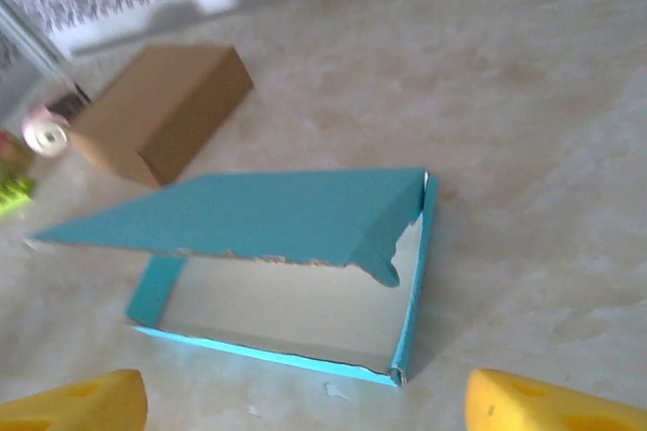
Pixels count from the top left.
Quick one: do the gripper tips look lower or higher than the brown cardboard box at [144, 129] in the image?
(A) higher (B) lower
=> (B)
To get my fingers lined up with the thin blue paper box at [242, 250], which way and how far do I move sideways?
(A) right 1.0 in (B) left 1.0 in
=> (B)
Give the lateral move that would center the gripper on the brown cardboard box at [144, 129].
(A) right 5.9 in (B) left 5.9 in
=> (B)
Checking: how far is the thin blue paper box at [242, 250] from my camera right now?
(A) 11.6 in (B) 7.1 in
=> (B)
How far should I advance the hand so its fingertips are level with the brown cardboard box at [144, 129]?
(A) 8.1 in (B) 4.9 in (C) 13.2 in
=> (C)
